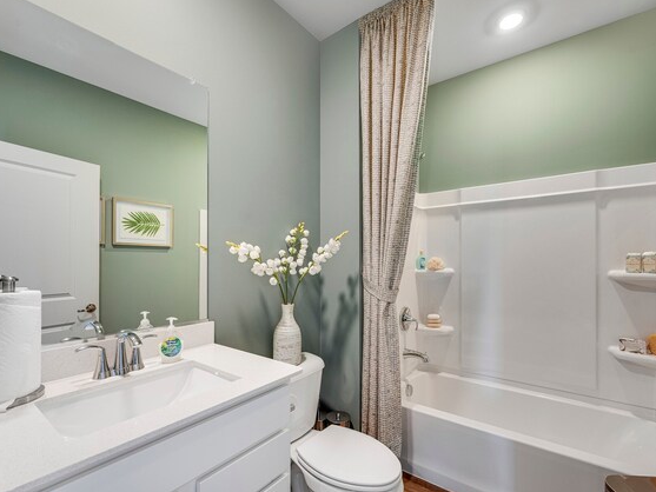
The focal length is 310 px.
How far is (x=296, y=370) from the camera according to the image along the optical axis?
110 cm

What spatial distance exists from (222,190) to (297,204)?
520 mm

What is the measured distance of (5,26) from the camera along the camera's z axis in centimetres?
92

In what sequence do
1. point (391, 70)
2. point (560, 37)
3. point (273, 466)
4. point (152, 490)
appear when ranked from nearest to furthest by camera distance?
point (152, 490), point (273, 466), point (391, 70), point (560, 37)

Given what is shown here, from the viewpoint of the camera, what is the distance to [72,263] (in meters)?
1.03

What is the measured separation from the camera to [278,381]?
101 cm

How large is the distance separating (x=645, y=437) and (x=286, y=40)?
2.94 metres

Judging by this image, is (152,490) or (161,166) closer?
(152,490)

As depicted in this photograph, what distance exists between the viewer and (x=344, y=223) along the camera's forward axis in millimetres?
1922

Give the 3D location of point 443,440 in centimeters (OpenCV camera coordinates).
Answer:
(63, 106, 171)

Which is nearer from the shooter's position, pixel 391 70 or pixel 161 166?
pixel 161 166

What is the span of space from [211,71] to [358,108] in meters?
0.85

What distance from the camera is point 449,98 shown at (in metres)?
2.49

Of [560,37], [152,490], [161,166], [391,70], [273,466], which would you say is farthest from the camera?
[560,37]

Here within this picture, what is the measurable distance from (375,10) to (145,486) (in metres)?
2.32

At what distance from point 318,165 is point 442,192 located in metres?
1.05

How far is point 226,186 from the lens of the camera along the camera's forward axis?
4.91ft

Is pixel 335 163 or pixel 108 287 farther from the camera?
pixel 335 163

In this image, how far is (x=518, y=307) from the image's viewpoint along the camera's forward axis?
2.14m

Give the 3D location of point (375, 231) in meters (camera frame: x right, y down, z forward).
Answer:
(0.26, -0.08, 1.74)

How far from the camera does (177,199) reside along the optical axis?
4.28 feet

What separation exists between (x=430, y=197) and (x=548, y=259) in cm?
91

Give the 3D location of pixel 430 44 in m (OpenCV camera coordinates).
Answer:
(0.54, -1.06, 1.64)
